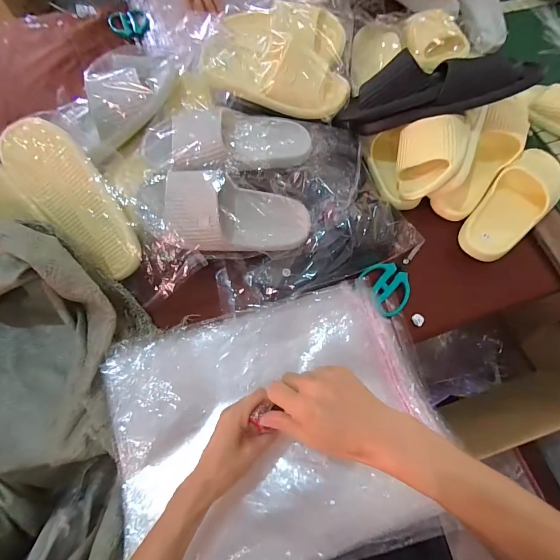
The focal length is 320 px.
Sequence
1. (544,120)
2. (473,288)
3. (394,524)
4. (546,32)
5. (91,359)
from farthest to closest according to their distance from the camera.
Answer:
(546,32)
(544,120)
(473,288)
(91,359)
(394,524)

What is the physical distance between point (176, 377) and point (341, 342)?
24.3 centimetres

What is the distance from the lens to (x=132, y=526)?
0.381m

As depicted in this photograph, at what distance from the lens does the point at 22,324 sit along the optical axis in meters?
0.497

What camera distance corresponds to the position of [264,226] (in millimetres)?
491

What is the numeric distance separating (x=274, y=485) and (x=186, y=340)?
22.2 centimetres

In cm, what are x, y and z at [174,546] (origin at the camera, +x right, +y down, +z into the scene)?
(-10.1, 25.5, 30.7)

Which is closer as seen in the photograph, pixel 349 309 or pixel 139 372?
pixel 139 372

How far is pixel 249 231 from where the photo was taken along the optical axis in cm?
48.6

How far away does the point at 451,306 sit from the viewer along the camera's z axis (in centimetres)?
53.5

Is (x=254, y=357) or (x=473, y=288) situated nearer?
(x=254, y=357)

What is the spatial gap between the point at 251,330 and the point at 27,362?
0.334m

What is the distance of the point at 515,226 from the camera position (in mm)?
553

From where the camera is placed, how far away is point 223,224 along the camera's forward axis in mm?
469

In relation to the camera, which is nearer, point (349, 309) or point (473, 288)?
point (349, 309)

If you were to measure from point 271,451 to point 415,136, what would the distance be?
1.780 ft

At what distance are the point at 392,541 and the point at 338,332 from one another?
248 millimetres

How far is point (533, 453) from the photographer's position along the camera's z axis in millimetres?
908

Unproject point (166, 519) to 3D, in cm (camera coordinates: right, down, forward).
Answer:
(-11.6, 24.5, 32.7)

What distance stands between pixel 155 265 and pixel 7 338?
0.879 feet

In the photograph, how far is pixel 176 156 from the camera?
0.469m

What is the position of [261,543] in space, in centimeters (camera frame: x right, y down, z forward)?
(-2.1, 29.4, 35.7)

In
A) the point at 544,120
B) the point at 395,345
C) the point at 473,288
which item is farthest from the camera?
the point at 544,120
